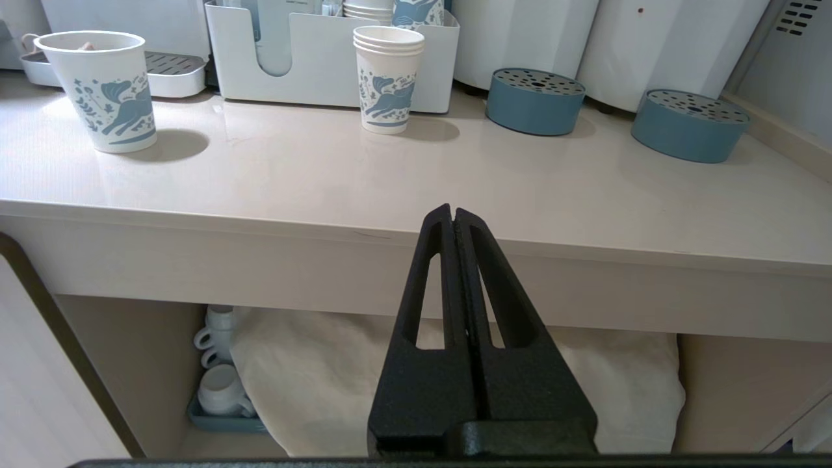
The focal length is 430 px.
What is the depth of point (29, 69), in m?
0.477
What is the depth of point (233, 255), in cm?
34.9
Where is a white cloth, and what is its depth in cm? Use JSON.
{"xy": [307, 355], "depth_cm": 62.5}
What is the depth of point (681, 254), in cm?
34.8
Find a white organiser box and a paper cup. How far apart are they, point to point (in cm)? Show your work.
White organiser box: pixel (319, 82), depth ≈ 50.3 cm
Paper cup: pixel (102, 73), depth ≈ 34.0 cm
Difference in the image plane ≈ 14.8 cm
Depth difference = 50.3 - 34.0 = 16.3 cm
Total distance = sqrt(difference in the image plane^2 + depth difference^2) = sqrt(14.8^2 + 16.3^2) = 22.0 cm
